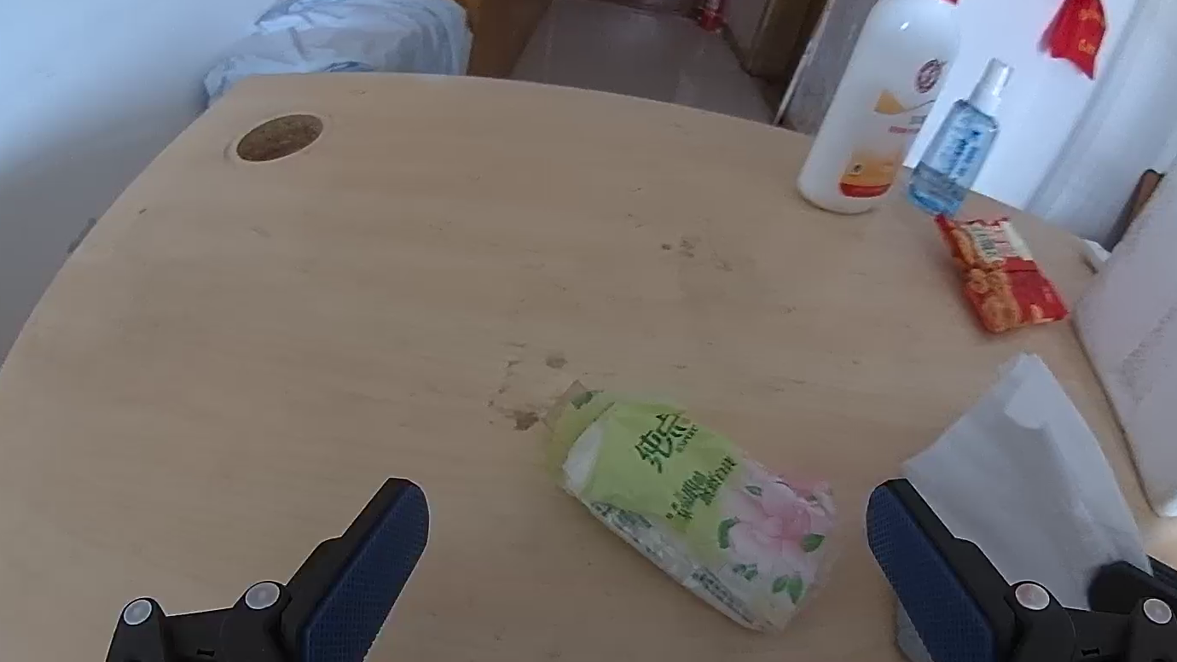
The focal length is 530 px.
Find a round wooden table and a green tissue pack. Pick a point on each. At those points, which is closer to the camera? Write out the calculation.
Round wooden table: pixel (302, 334), depth: about 16.5 cm
Green tissue pack: pixel (703, 505), depth: about 13.2 cm
Depths: 13.2 < 16.5
Closer to the camera: green tissue pack
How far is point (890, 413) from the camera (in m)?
0.202
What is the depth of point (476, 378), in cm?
17.2
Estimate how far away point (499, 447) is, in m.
0.157
